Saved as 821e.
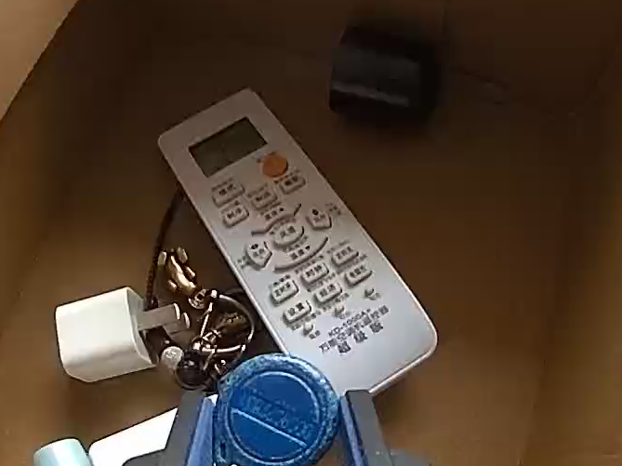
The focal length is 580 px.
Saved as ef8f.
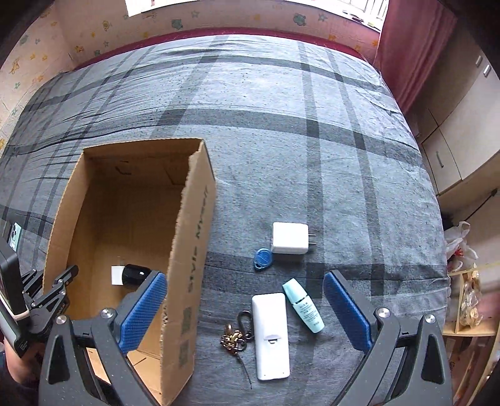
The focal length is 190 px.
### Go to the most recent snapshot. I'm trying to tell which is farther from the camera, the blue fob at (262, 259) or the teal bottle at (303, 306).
the blue fob

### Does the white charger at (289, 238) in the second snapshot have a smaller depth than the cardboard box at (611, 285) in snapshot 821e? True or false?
false

